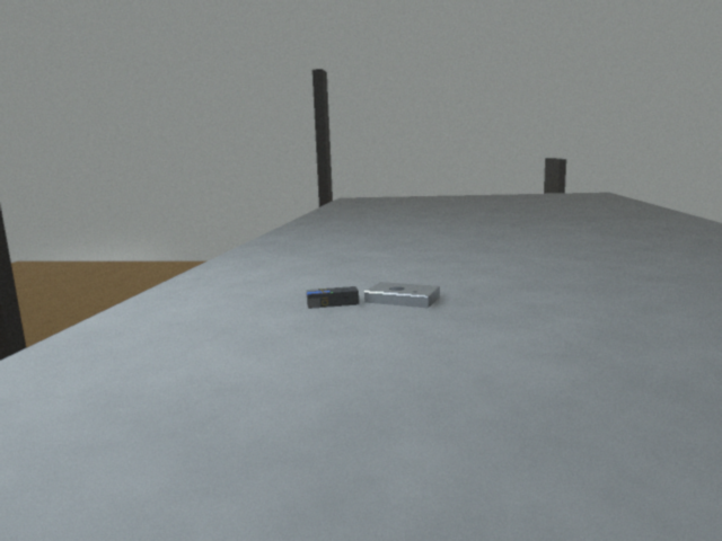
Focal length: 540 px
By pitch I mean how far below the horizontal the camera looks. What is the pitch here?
About 13 deg.
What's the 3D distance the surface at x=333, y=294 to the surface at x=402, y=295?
About 6.9 cm.
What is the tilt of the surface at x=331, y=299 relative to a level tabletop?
About 89 deg.
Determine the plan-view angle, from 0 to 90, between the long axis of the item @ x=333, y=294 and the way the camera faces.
About 82 deg.
